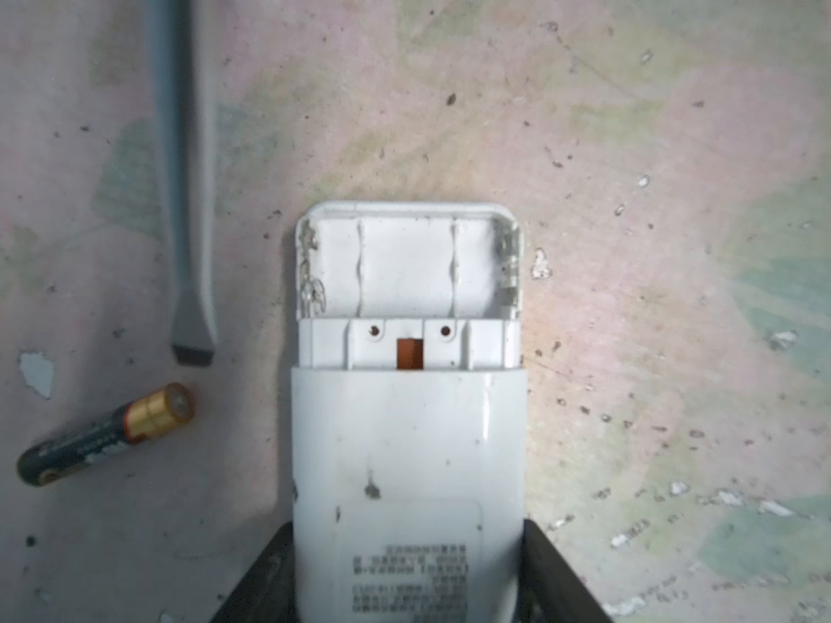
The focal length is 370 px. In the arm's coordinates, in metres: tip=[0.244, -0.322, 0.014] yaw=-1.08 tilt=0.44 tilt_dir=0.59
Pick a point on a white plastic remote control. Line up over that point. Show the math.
White plastic remote control: pixel (406, 448)
Going straight down, the gripper lands at: (401, 538)
Error right in the image ~ 0.001 m
Error up in the image ~ 0.025 m
Image right, in the arm's axes = (cos(yaw), sin(yaw)) = (cos(-1.08), sin(-1.08)) = (0.471, -0.882)
Image up, in the arm's axes = (-sin(yaw), cos(yaw)) = (0.882, 0.471)
Move = error right * image right + error up * image up = 0.001 * (0.471, -0.882) + 0.025 * (0.882, 0.471) = (0.023, 0.011) m
New position = tip + move = (0.244, -0.322) + (0.023, 0.011) = (0.267, -0.311) m
Distance to move = sqrt(0.023**2 + 0.011**2) = 0.025 m
Already lined up (within 0.02 m)? 0.025 >= 0.02, so no
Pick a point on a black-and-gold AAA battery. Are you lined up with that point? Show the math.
Black-and-gold AAA battery: pixel (105, 434)
Going straight down, the gripper lands at: (401, 538)
Error right in the image ~ -0.074 m
Error up in the image ~ 0.025 m
Image right, in the arm's axes = (cos(yaw), sin(yaw)) = (cos(-1.08), sin(-1.08)) = (0.471, -0.882)
Image up, in the arm's axes = (-sin(yaw), cos(yaw)) = (0.882, 0.471)
Move = error right * image right + error up * image up = -0.074 * (0.471, -0.882) + 0.025 * (0.882, 0.471) = (-0.013, 0.077) m
New position = tip + move = (0.244, -0.322) + (-0.013, 0.077) = (0.231, -0.245) m
Distance to move = sqrt((-0.013)**2 + 0.077**2) = 0.078 m
Lined up (within 0.02 m)? 0.078 >= 0.02, so no
